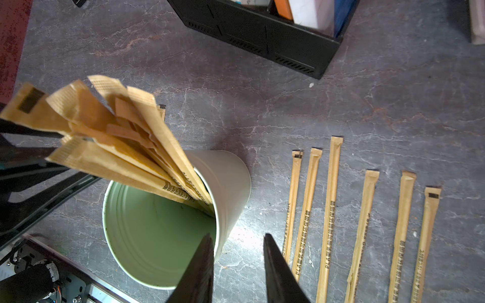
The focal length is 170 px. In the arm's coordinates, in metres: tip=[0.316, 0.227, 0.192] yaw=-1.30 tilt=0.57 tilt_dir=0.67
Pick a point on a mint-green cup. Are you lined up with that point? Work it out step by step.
Mint-green cup: pixel (155, 229)
Going straight down, the gripper lands at: (268, 190)
Error right in the picture ~ -0.112 m
Error up in the picture ~ -0.027 m
Picture right, in the arm's axes = (cos(yaw), sin(yaw)) = (cos(-1.30), sin(-1.30)) = (0.267, -0.964)
Picture up, in the arm's axes = (-sin(yaw), cos(yaw)) = (0.964, 0.267)
Move = error right * picture right + error up * picture up = -0.112 * (0.267, -0.964) + (-0.027) * (0.964, 0.267) = (-0.056, 0.101) m
Target = tip + move = (0.316, 0.227) + (-0.056, 0.101) = (0.260, 0.328) m
Length of the move = sqrt((-0.056)**2 + 0.101**2) = 0.115 m
Lined up (within 0.02 m)? 0.115 >= 0.02, so no
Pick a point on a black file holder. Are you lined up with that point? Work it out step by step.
Black file holder: pixel (293, 45)
Going straight down, the gripper lands at: (268, 190)
Error right in the picture ~ 0.038 m
Error up in the picture ~ 0.176 m
Picture right, in the arm's axes = (cos(yaw), sin(yaw)) = (cos(-1.30), sin(-1.30)) = (0.267, -0.964)
Picture up, in the arm's axes = (-sin(yaw), cos(yaw)) = (0.964, 0.267)
Move = error right * picture right + error up * picture up = 0.038 * (0.267, -0.964) + 0.176 * (0.964, 0.267) = (0.180, 0.010) m
Target = tip + move = (0.316, 0.227) + (0.180, 0.010) = (0.496, 0.237) m
Length of the move = sqrt(0.180**2 + 0.010**2) = 0.180 m
Lined up (within 0.02 m)? 0.180 >= 0.02, so no
